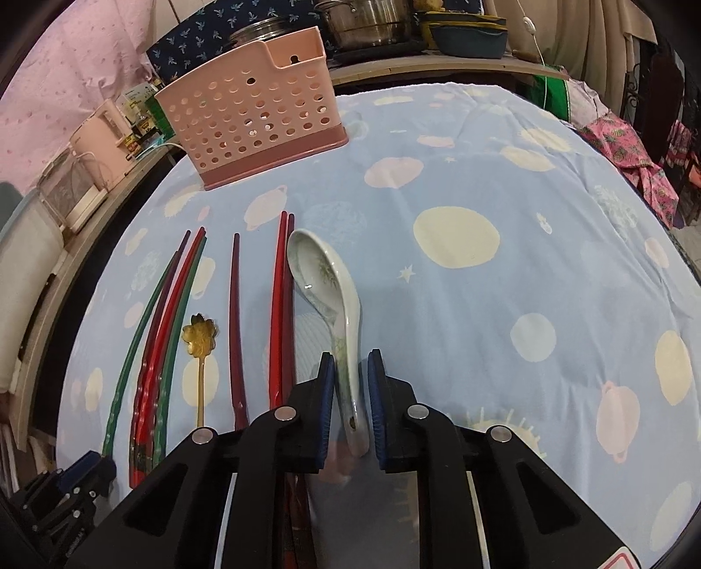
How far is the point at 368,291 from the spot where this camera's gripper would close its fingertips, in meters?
0.042

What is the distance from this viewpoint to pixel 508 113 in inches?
10.00

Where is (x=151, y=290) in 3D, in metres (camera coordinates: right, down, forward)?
(-0.189, -0.004, 0.205)

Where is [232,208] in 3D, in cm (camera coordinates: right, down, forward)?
(-11.6, -8.3, 23.6)

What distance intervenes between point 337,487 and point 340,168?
9.26 inches

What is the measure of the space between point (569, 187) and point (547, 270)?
0.102m

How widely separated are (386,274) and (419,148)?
5.82 inches

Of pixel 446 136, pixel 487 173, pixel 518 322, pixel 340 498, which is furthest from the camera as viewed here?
pixel 446 136

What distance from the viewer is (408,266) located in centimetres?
15.0

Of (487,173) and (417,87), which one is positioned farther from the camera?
(417,87)

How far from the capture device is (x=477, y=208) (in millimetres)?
162

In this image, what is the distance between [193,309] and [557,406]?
22.9 cm

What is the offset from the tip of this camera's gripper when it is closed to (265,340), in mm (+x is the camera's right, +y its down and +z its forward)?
(-50, -10, 16)

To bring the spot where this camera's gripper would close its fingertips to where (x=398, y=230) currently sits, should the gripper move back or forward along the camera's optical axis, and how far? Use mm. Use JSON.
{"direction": "forward", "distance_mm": 37}

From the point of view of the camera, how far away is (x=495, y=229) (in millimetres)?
150

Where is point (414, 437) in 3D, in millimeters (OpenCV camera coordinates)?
(17, 39, 65)

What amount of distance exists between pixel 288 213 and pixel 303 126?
11.9cm

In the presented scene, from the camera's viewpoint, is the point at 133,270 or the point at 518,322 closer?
the point at 518,322

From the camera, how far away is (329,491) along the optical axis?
0.310ft

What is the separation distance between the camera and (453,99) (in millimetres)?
306

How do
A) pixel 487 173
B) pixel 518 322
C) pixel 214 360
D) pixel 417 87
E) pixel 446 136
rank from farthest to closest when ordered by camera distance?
pixel 417 87 > pixel 446 136 > pixel 487 173 > pixel 214 360 > pixel 518 322

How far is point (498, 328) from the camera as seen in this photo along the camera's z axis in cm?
11.7

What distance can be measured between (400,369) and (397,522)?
71 mm

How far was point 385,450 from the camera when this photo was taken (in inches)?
2.42

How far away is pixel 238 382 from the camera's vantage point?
0.133m

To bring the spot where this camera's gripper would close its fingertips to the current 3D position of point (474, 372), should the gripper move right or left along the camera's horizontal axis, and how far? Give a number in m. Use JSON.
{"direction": "right", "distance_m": 0.053}

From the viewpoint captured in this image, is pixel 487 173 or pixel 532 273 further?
pixel 487 173
